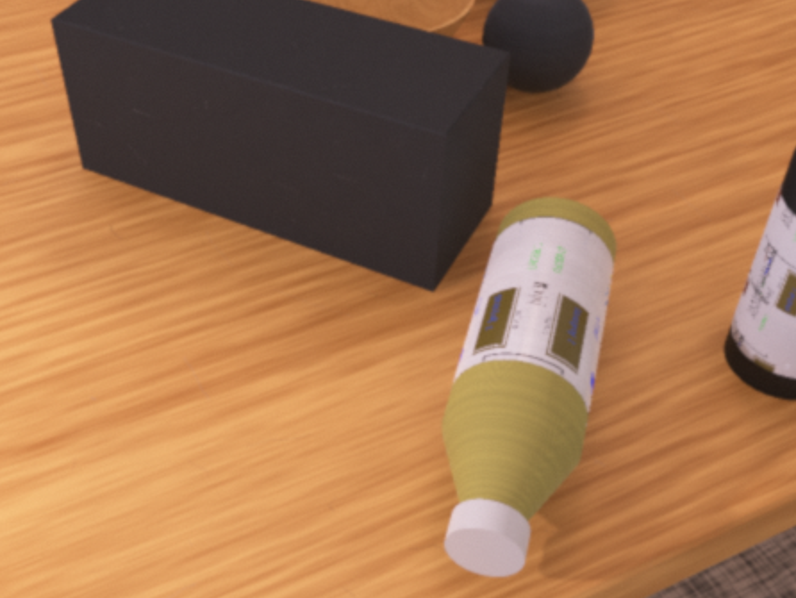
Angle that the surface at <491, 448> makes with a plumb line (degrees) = 61
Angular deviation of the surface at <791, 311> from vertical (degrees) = 0
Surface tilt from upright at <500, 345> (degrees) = 66
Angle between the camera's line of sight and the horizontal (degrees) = 44
